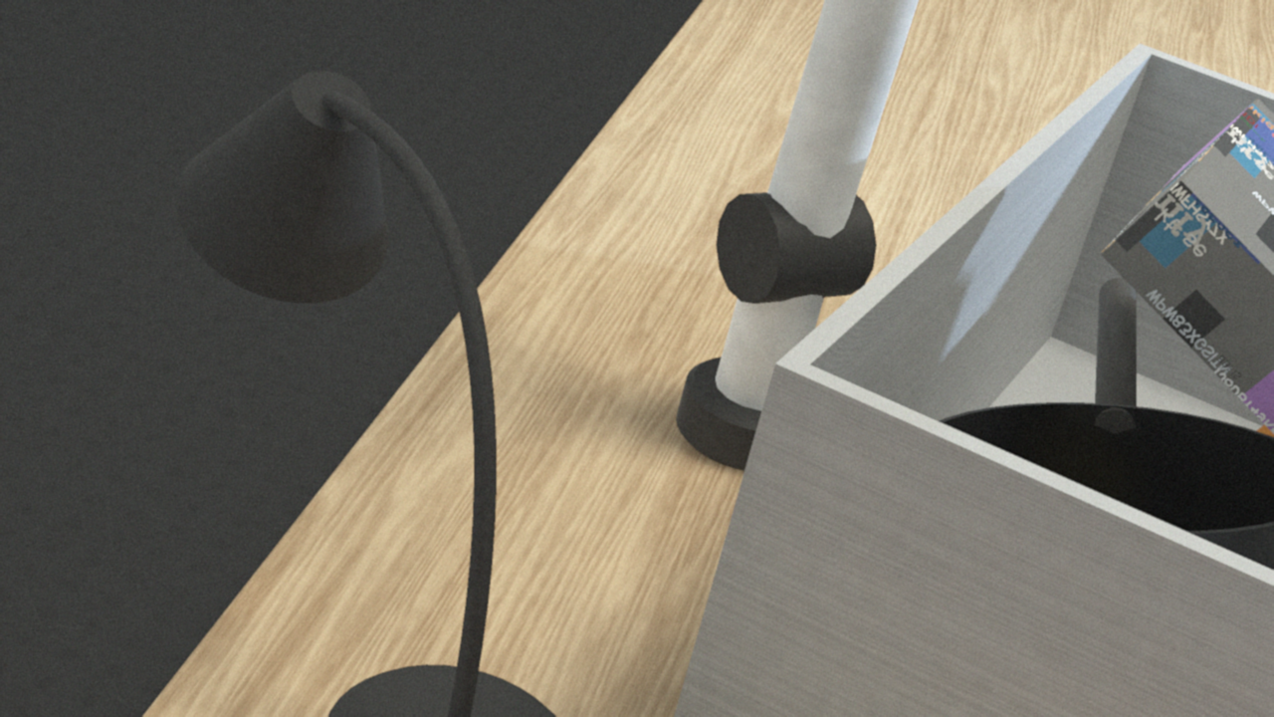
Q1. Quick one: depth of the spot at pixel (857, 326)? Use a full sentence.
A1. The spot at pixel (857, 326) is at a depth of 3.3 feet.

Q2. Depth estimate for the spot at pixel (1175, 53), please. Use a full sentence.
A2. The spot at pixel (1175, 53) is at a depth of 7.1 feet.

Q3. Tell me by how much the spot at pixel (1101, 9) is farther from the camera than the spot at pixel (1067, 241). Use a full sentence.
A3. Taking the spot at pixel (1067, 241) as the reference, the spot at pixel (1101, 9) is farther away by 2.6 feet.

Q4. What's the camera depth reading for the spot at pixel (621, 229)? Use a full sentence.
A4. The spot at pixel (621, 229) appears at a camera distance of 5.1 feet.

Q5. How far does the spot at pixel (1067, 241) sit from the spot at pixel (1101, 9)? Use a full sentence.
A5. The actual distance between the spot at pixel (1101, 9) and the spot at pixel (1067, 241) is close to 2.8 feet.

